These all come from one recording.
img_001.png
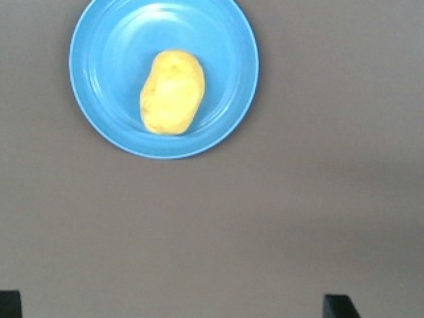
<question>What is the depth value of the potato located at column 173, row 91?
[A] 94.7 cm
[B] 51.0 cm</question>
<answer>B</answer>
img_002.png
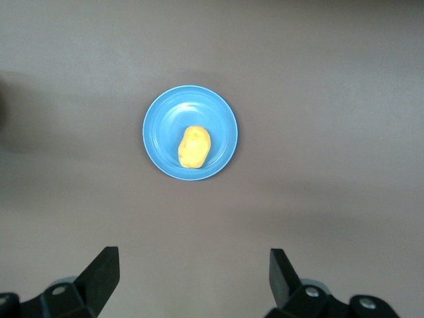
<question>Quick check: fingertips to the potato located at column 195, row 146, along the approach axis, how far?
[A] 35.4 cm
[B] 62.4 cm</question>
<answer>A</answer>
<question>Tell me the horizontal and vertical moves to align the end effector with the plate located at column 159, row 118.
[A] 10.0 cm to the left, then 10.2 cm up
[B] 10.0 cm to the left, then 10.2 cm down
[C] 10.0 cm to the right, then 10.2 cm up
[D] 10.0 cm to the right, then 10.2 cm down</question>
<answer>A</answer>
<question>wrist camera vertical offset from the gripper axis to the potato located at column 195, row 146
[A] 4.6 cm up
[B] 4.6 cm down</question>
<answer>A</answer>
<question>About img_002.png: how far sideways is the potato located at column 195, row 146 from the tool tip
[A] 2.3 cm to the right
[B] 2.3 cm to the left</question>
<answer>B</answer>
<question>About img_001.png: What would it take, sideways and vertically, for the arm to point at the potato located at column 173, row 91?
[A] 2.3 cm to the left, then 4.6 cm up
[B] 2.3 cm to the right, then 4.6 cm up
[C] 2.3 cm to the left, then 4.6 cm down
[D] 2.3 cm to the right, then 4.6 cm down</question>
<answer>A</answer>
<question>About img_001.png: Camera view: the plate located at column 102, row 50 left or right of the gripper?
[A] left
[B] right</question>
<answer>A</answer>
